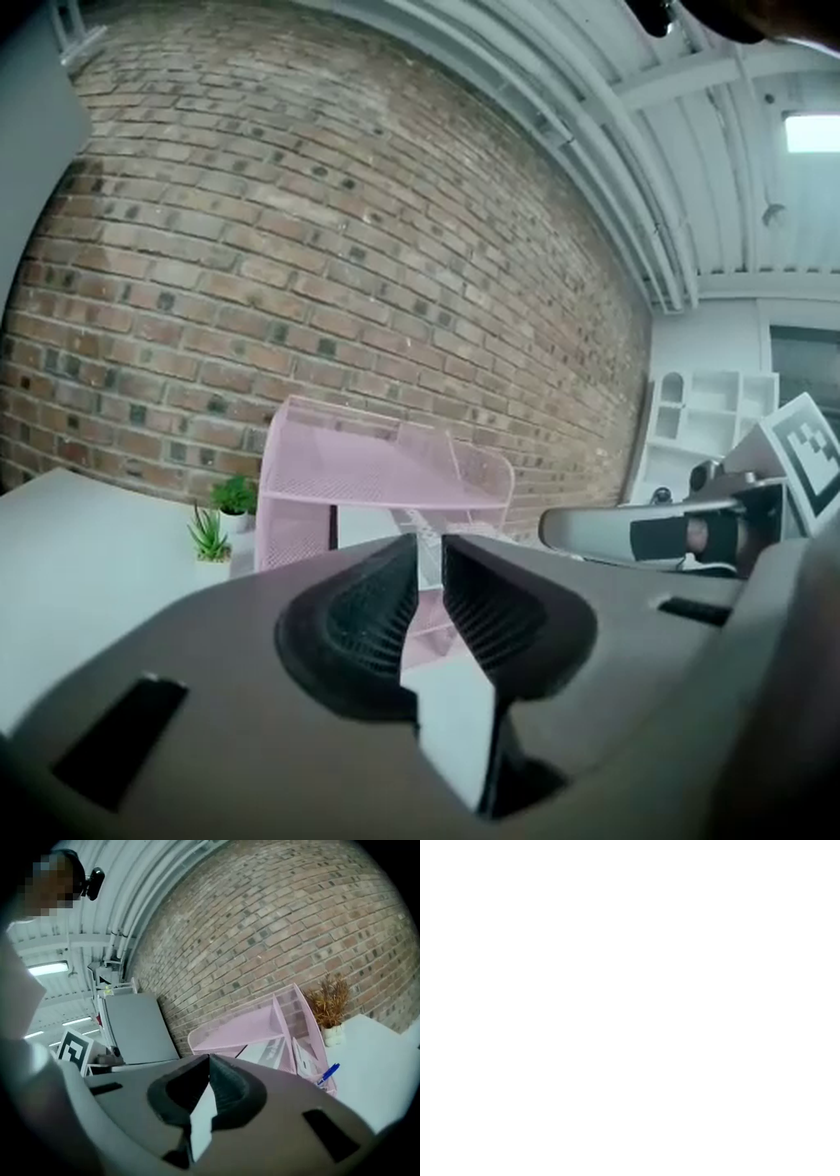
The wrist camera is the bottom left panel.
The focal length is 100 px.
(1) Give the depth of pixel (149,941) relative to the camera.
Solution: 39.6 inches
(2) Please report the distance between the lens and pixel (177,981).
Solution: 32.4 inches
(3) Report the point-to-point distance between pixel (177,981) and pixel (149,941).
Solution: 31.1 inches
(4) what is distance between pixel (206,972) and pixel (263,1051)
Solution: 22.4 inches
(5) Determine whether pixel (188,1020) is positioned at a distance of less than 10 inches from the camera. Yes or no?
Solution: no
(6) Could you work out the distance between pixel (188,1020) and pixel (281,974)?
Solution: 29.2 inches
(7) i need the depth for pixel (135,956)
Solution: 52.4 inches
